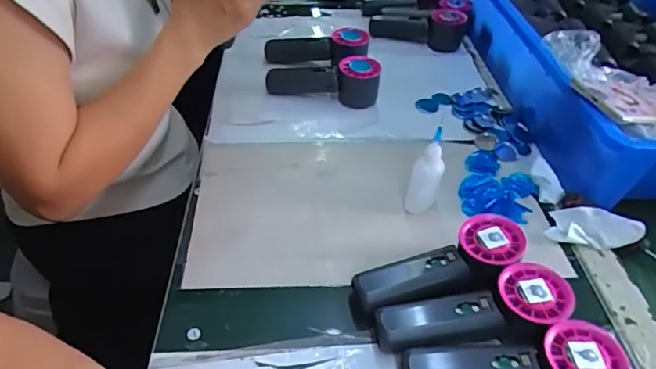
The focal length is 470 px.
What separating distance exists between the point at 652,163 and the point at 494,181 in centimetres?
15.3

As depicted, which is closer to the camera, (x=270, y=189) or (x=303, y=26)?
(x=270, y=189)

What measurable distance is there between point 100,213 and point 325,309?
1.108 ft

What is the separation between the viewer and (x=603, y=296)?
0.440 m

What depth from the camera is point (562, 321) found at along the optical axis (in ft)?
1.183

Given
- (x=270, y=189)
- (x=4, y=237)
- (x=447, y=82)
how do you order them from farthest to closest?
(x=4, y=237) → (x=447, y=82) → (x=270, y=189)

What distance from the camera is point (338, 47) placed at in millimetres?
692

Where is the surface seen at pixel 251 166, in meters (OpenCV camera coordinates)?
(-0.091, -0.022, 0.556)

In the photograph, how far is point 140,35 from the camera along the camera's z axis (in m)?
0.590

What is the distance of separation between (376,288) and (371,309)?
0.018 m

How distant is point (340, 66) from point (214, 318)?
1.250ft

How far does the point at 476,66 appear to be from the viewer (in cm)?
75.5

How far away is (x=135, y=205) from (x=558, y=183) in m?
0.526

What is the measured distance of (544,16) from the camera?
0.857 m

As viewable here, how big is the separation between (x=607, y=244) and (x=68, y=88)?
0.556 metres

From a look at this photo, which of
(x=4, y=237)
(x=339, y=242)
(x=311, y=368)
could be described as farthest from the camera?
(x=4, y=237)

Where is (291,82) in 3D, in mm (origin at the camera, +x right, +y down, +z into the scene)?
(-52, -146, 663)

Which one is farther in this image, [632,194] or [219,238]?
[632,194]

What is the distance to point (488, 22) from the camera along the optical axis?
74.1cm

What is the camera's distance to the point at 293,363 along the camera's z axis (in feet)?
1.240

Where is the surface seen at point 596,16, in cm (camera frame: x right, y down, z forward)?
(49.1, -30.8, 85.2)

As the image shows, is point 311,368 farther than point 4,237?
No

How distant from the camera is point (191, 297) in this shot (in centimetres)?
42.1
